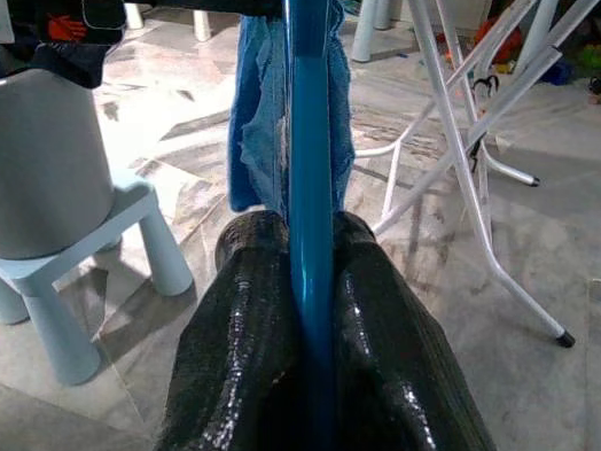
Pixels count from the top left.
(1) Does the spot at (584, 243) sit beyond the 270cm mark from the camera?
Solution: no
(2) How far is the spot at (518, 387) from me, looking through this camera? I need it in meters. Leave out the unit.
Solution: 0.889
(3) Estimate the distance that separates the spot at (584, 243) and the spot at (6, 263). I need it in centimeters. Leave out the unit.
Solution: 125.6
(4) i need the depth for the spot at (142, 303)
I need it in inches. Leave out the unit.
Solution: 40.5
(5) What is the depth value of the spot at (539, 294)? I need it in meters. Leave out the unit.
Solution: 1.052
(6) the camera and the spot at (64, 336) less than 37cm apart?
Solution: no
